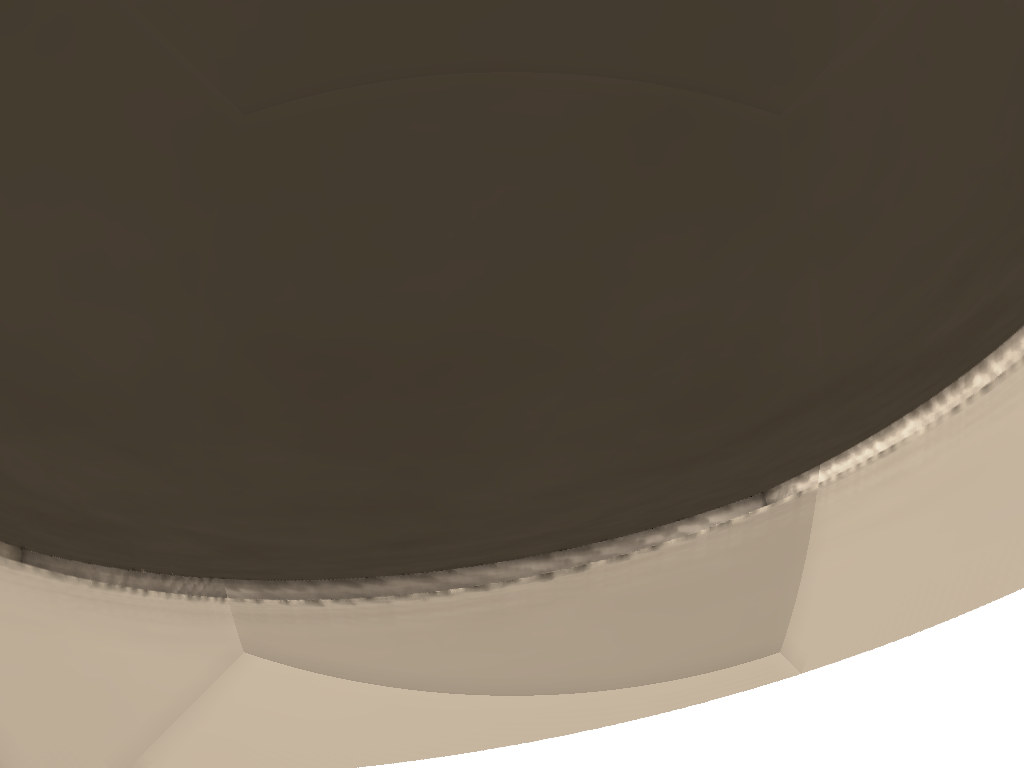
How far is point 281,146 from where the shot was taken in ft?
0.234

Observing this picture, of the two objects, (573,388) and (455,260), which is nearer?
(455,260)

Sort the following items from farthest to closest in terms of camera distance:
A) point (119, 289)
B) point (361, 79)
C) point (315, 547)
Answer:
point (315, 547) > point (119, 289) > point (361, 79)

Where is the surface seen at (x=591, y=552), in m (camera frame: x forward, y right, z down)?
(1.911, 0.414, 0.877)

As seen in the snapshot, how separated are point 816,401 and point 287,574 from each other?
62.40 inches

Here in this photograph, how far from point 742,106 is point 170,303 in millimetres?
190

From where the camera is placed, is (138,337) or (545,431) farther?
(545,431)

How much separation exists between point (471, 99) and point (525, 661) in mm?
100

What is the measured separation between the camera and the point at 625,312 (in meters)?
0.161

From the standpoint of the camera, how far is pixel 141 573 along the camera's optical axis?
1.296 meters

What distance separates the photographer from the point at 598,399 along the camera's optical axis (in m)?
0.237

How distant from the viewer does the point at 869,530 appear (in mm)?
30

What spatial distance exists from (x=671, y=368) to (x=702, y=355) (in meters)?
0.020

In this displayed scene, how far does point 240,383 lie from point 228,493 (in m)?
0.208

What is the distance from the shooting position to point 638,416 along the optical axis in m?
0.281

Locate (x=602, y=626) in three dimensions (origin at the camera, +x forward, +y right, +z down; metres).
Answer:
(0.039, 0.010, 0.028)

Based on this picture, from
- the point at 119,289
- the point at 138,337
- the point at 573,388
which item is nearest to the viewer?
the point at 119,289

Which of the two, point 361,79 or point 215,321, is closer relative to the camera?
point 361,79

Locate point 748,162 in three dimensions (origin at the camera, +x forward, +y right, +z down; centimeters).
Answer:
(9.7, 7.5, -7.0)

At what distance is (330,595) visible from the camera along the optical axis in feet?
5.118

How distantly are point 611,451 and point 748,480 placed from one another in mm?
964

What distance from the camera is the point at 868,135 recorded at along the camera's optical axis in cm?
8.1

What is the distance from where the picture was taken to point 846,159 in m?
0.093
